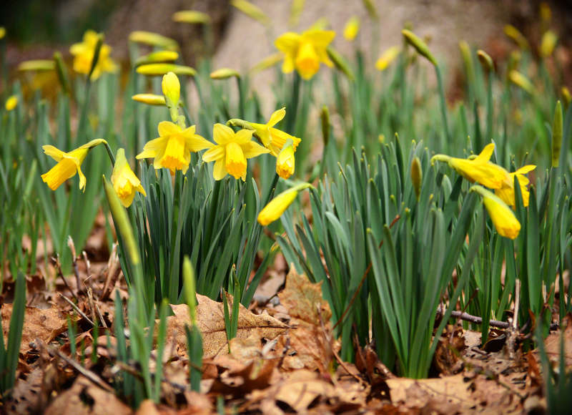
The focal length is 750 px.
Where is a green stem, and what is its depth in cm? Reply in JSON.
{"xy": [442, 103], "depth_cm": 115.8}
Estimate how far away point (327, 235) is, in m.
0.80
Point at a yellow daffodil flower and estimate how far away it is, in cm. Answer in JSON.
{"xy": [174, 147], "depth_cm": 79.4}
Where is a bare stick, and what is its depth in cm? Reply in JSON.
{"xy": [362, 282], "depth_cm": 75.7}
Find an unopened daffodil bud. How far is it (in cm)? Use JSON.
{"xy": [557, 134], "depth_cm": 93.6}
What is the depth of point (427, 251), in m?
0.76
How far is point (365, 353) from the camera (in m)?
0.79
